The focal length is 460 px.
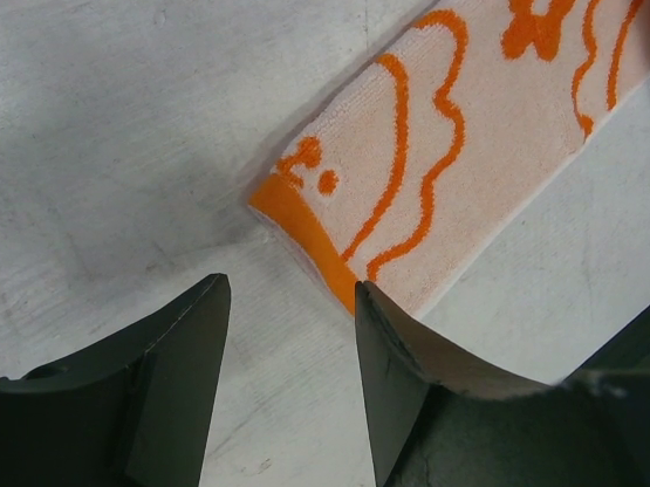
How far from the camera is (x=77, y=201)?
147 mm

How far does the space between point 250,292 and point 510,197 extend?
147 millimetres

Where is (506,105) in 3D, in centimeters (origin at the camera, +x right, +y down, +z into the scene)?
(8.6, -6.6, 22.1)

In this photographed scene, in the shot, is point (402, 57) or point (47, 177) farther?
point (402, 57)

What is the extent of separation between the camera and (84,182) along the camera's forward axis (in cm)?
14.6

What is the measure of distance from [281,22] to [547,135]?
0.157 metres

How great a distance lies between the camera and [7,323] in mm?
150

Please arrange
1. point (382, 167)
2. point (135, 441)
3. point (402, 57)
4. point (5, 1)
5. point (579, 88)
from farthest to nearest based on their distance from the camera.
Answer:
point (579, 88) > point (382, 167) > point (402, 57) > point (5, 1) > point (135, 441)

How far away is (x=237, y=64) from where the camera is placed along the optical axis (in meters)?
0.157

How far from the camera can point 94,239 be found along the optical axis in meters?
0.154

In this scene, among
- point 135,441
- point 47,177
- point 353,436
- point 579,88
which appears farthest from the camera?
point 353,436

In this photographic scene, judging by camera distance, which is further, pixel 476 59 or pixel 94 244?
pixel 476 59

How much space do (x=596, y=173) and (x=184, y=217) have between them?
0.843 feet

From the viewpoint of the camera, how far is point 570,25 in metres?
0.224

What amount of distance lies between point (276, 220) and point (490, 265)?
0.151 metres

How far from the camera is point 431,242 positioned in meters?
0.229

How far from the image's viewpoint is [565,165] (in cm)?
25.8

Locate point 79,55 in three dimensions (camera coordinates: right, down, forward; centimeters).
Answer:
(-7.4, -5.6, 13.3)

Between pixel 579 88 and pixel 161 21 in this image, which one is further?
pixel 579 88

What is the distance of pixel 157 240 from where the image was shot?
16.6cm

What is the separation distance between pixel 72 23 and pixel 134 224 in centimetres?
6.5

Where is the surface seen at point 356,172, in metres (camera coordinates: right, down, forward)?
(0.013, -0.029, 0.190)

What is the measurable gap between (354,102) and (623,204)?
0.247 meters
